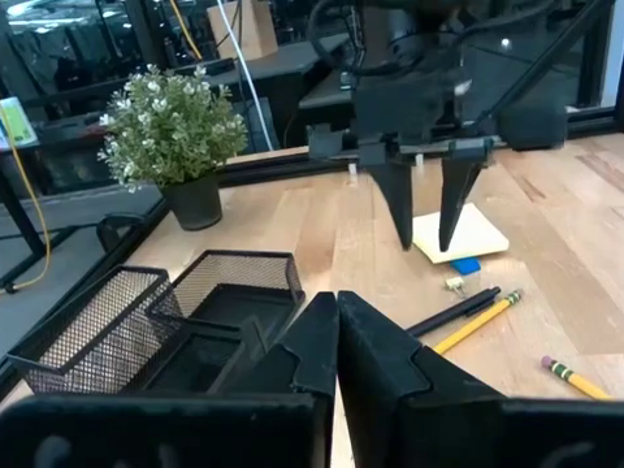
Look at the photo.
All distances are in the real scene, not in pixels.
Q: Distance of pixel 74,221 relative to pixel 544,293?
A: 334.9 cm
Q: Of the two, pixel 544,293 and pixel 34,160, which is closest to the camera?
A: Pixel 544,293
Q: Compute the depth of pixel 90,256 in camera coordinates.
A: 248.6 cm
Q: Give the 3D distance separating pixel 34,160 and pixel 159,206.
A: 335.7 cm
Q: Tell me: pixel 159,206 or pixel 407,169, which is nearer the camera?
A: Pixel 407,169
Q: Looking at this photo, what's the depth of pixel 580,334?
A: 31.7 cm
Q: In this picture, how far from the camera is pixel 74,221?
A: 306.6 cm
